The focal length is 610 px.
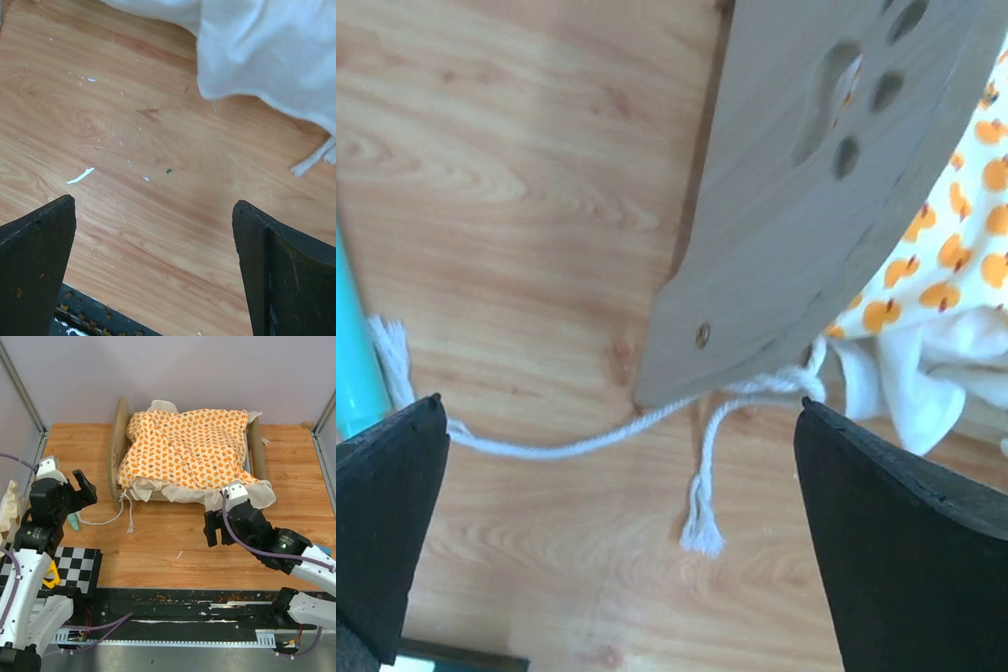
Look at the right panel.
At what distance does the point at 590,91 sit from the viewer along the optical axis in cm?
41.0

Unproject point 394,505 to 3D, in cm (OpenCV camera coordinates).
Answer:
(-5.2, 3.2, 10.9)

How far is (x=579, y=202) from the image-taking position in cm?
38.8

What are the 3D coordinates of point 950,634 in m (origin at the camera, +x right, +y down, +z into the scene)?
(0.037, 0.039, 0.082)

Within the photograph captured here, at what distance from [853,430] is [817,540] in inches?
1.09

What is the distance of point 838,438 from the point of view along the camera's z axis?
4.80 inches

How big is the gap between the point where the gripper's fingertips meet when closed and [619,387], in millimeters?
225

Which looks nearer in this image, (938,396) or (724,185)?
(938,396)

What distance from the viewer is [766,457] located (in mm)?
400

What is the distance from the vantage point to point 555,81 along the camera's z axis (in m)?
0.401

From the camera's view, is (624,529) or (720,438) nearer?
(624,529)

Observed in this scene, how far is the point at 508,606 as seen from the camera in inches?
12.61

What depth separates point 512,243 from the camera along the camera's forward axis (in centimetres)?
36.6

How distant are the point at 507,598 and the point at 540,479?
0.066 m

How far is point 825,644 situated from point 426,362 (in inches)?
11.86

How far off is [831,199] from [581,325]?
195mm

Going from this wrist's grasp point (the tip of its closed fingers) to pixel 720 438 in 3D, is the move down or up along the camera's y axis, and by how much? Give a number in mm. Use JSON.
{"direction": "down", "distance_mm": 47}

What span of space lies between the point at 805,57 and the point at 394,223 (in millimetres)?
238

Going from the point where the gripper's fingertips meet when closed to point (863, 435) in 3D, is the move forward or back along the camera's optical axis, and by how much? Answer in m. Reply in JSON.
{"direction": "back", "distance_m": 0.028}

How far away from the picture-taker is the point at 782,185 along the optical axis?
25.7 cm

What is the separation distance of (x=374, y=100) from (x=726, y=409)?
290 mm

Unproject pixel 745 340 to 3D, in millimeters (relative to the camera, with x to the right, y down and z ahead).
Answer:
(29, 2, 247)

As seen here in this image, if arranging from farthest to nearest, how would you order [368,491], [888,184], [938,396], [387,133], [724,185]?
[387,133]
[724,185]
[938,396]
[888,184]
[368,491]

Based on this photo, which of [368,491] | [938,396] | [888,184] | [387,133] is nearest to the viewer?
[368,491]

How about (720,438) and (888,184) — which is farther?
(720,438)

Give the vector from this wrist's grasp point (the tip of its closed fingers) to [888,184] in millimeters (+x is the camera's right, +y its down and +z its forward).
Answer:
(77, -64, 38)

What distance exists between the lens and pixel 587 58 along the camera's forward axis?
41.5cm
